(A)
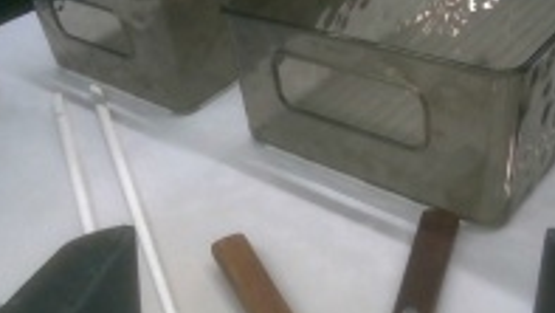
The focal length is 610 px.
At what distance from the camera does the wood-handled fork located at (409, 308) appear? Looks like 22.1 centimeters.
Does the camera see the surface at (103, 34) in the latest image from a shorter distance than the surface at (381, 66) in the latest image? no
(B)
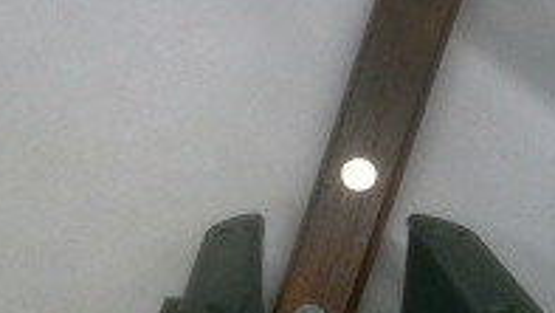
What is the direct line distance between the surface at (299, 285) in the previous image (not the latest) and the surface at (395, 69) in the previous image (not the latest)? Roughly 9.6 centimeters.
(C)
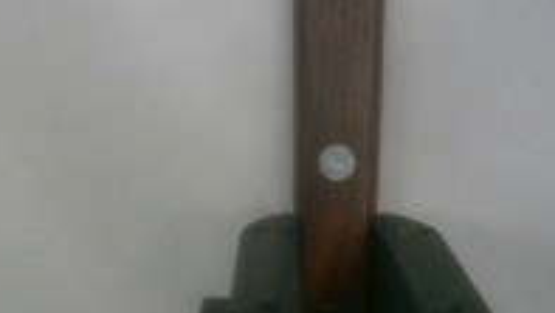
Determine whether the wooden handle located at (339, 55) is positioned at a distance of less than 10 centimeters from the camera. yes
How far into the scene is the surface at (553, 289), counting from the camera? Maybe 10.8 centimeters.
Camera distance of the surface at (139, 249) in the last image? The camera is 11.4 centimeters from the surface at (139, 249) in the last image.
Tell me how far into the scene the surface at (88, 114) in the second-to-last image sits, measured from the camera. Roughly 12.4 centimeters from the viewpoint.
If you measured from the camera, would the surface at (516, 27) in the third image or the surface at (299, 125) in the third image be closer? The nearer one is the surface at (299, 125) in the third image.
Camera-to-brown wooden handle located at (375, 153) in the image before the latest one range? 10.9 centimeters.
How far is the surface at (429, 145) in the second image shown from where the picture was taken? The camera is 11.9 centimeters from the surface at (429, 145) in the second image shown.
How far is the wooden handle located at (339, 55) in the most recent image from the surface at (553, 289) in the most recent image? Estimated: 6.0 centimeters.
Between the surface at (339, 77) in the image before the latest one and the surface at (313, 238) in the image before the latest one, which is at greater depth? The surface at (339, 77) in the image before the latest one.
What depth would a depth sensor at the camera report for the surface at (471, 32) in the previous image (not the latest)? Roughly 12.7 centimeters from the viewpoint.
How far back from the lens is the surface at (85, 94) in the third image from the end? Estimated at 42.2 centimeters.
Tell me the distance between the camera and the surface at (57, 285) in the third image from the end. Maybe 7.7 centimeters.
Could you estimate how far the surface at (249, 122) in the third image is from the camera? About 11.4 centimeters.
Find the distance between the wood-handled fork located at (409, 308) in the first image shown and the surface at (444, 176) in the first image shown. It comes to 6.6 centimeters.
